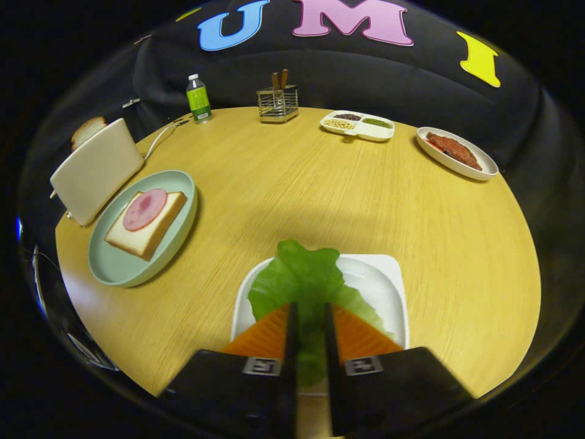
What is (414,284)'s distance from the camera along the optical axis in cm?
15.1

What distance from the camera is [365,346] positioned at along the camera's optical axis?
0.258 ft

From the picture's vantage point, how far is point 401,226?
202 millimetres

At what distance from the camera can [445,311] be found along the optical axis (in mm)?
125

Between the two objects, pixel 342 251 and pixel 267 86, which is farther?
pixel 267 86

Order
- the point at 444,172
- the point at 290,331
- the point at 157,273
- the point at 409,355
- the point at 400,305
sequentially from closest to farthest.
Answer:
the point at 409,355 < the point at 290,331 < the point at 400,305 < the point at 157,273 < the point at 444,172

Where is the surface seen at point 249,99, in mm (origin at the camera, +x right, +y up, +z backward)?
(-178, 525, -619)

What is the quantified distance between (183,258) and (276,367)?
179mm

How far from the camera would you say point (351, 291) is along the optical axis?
0.473 feet

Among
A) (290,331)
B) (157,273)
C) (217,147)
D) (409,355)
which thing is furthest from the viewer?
(217,147)

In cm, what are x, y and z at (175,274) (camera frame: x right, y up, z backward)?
(-12.8, -6.5, -18.2)

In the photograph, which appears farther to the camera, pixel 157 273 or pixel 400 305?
pixel 157 273

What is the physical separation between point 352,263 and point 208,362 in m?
0.14

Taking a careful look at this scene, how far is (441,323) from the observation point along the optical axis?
0.12 m

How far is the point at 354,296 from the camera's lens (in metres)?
0.14

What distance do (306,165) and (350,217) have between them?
13.3cm

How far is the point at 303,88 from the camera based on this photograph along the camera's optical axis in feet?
1.74

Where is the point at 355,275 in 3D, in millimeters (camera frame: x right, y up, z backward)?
(55, -56, -163)

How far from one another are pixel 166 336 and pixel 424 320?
244mm

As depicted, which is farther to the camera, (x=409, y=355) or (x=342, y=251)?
(x=342, y=251)

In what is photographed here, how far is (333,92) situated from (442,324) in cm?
70.3

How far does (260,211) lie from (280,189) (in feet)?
0.15

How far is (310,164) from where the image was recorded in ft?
0.99
